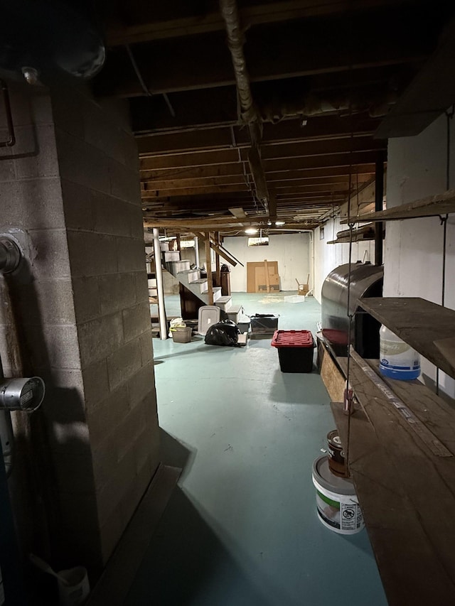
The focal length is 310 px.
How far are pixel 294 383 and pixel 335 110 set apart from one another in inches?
104

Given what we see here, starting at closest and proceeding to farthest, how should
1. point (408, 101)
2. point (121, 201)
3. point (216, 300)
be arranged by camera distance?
point (408, 101) < point (121, 201) < point (216, 300)

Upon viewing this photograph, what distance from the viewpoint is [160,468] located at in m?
2.08

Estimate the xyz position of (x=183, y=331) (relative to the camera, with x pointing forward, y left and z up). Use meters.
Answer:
(5.15, 0.73, -0.47)

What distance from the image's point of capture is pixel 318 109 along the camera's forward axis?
147 centimetres

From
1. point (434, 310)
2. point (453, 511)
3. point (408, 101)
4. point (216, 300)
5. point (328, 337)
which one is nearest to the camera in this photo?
point (453, 511)

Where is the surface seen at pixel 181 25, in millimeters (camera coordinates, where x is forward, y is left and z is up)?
(1027, 151, 912)

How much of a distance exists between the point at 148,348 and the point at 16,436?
802mm

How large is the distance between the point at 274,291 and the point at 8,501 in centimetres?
998

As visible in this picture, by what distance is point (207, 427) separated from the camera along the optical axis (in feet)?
8.52

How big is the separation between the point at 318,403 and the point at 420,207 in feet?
8.11

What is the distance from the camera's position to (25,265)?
4.07 feet

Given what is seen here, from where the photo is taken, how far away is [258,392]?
322 cm

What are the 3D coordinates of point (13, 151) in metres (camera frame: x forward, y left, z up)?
(1.19, 0.81, 0.58)

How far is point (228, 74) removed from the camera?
4.33ft

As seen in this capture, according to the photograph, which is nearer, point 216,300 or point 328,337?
point 328,337

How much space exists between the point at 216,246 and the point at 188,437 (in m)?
4.73

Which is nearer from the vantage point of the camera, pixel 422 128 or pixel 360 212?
pixel 422 128

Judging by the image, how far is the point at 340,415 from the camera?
1341 mm

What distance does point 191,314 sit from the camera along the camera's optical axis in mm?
6625

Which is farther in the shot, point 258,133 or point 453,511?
point 258,133

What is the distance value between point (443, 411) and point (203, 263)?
1071 centimetres

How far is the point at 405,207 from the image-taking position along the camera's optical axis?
852 mm
